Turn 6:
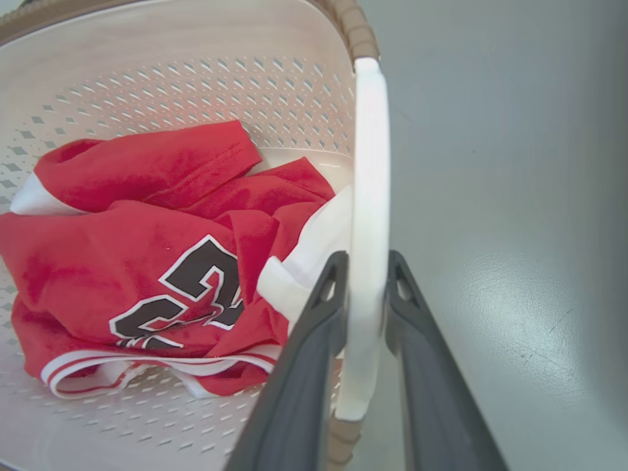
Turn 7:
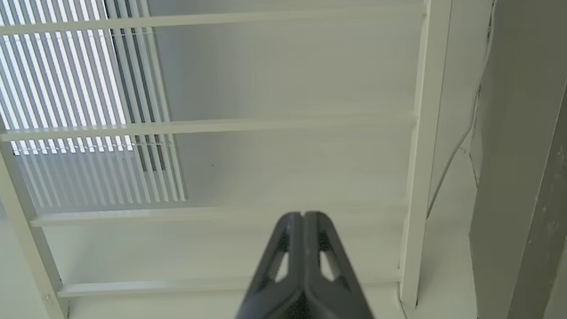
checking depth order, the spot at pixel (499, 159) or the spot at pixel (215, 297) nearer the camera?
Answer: the spot at pixel (499, 159)
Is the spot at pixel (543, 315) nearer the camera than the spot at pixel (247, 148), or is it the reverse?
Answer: the spot at pixel (543, 315)
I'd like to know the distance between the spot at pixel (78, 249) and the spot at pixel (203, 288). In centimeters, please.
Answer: 35.6 cm
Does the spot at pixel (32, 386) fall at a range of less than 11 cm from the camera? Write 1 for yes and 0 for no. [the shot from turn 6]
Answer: 0
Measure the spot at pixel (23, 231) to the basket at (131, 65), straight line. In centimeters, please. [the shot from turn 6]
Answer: 11.5 cm
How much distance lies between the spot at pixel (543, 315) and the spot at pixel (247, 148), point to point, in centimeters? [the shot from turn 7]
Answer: 77.7 cm
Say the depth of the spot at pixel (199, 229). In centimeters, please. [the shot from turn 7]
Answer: 112.9 cm
